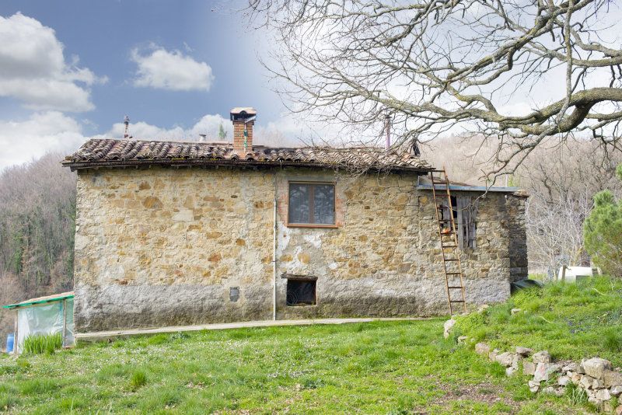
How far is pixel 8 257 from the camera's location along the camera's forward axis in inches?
1741

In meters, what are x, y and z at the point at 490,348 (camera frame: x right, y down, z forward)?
(2.61, 2.05, 7.48)

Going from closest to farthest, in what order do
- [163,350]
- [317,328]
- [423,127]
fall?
[423,127], [163,350], [317,328]

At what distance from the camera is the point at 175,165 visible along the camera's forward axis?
504 inches

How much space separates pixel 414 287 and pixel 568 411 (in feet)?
25.7

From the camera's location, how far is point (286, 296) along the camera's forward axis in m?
13.0

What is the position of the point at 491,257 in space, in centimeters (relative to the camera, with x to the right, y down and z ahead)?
(484, 134, 1382)

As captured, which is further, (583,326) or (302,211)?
(302,211)

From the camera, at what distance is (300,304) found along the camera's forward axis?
13.2 m

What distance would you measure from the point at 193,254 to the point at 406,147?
6.80 meters

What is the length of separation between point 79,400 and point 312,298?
7709 millimetres

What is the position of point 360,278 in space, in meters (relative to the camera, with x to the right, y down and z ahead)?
(1.27, 1.82, 13.22)

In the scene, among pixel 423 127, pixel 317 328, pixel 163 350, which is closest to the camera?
pixel 423 127

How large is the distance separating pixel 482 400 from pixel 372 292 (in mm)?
7190

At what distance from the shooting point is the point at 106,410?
19.4 ft

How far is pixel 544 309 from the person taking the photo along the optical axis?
8.93 meters

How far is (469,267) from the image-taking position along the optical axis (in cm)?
1370

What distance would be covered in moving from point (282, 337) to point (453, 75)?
634 cm

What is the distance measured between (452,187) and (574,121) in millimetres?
6966

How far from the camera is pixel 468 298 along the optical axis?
1357cm

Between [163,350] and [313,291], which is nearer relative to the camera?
[163,350]

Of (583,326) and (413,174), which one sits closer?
(583,326)

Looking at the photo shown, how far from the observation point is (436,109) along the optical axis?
7.20 m
